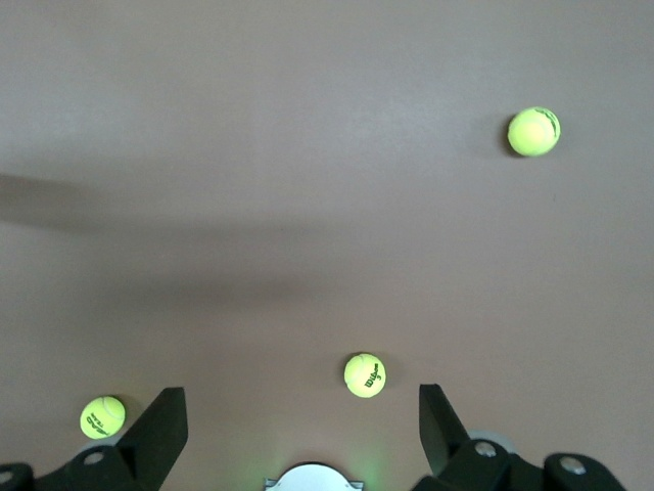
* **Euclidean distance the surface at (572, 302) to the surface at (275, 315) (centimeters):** 50
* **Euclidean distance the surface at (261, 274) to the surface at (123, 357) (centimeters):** 29
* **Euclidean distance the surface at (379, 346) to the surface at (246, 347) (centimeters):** 23
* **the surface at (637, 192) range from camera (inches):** 24
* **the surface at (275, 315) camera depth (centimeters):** 67
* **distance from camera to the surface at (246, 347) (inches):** 27
